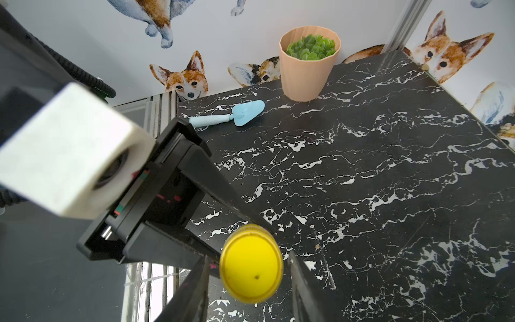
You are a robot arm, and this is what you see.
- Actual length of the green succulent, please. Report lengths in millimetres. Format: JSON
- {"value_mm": 104}
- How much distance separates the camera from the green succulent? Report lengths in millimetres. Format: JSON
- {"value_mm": 395}
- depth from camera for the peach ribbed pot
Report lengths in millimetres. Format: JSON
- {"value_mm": 423}
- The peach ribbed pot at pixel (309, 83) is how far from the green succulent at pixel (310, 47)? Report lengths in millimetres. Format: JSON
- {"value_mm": 69}
